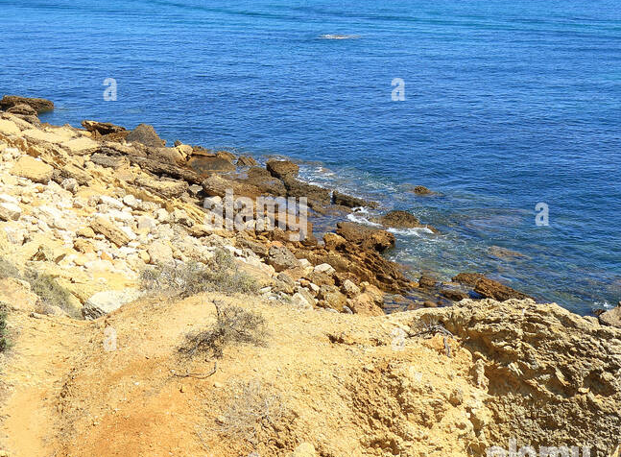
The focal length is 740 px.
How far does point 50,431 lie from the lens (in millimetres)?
9273

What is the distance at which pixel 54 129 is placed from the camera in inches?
1279

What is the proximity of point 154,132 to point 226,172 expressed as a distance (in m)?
5.30

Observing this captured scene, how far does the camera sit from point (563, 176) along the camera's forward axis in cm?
3051

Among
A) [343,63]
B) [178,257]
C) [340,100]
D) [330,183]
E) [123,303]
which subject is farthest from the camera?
[343,63]

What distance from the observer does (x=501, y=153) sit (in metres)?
33.4

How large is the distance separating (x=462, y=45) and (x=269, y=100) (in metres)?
25.4

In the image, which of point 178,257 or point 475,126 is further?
point 475,126

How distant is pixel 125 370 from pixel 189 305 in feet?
5.62

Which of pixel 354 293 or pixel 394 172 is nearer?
pixel 354 293

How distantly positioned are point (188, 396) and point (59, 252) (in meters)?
9.72

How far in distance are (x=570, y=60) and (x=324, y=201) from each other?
33698 mm

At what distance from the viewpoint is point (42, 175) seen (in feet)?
79.8

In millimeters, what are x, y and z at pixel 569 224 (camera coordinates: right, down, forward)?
(8710, -122, 25926)

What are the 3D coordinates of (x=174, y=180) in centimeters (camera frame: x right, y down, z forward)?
(-513, -178, 2775)

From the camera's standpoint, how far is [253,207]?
26.0 m

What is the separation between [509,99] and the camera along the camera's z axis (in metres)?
43.3

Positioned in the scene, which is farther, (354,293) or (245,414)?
(354,293)

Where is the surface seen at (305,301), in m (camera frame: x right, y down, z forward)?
(-0.13, 1.72, 17.33)

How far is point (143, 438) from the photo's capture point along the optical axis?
8.70 m

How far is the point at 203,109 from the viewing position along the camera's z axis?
130ft

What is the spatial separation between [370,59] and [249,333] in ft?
157

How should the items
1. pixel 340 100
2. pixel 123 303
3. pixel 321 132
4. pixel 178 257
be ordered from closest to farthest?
pixel 123 303 < pixel 178 257 < pixel 321 132 < pixel 340 100
